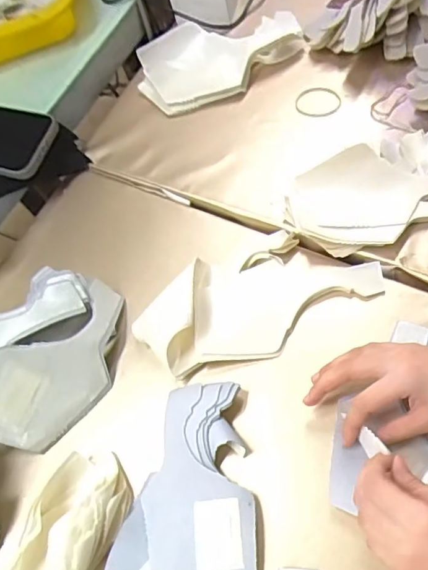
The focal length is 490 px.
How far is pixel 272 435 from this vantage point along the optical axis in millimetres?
410

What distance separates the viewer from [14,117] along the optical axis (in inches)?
24.32

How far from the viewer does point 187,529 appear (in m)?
0.370

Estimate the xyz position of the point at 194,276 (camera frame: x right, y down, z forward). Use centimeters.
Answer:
(-1.6, -0.4, 49.0)

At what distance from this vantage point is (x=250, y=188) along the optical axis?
1.797ft

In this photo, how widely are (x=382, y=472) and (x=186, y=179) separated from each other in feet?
1.265

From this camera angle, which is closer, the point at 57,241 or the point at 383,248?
the point at 383,248

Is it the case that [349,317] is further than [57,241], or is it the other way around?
[57,241]

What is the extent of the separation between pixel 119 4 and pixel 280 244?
39.0 cm

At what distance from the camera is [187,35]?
62.7 centimetres

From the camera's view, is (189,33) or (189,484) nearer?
(189,484)

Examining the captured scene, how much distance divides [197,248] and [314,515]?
0.288 meters

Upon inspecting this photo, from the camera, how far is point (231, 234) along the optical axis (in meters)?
0.535

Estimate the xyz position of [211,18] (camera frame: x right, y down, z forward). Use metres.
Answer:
(0.006, -0.311, 0.689)

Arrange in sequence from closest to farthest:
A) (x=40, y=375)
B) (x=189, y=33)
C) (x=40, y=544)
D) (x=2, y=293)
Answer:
(x=40, y=544) < (x=40, y=375) < (x=2, y=293) < (x=189, y=33)

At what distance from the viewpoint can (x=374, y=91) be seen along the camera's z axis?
575 mm

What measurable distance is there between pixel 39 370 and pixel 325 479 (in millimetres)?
263

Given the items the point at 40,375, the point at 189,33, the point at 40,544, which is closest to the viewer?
the point at 40,544

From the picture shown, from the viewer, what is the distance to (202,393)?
1.411 ft

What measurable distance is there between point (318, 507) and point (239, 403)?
0.379ft

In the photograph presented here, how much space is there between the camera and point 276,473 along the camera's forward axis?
39.0 centimetres

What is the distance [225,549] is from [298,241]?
298 millimetres

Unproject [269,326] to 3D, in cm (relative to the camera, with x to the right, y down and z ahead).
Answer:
(5.3, 4.0, 45.8)
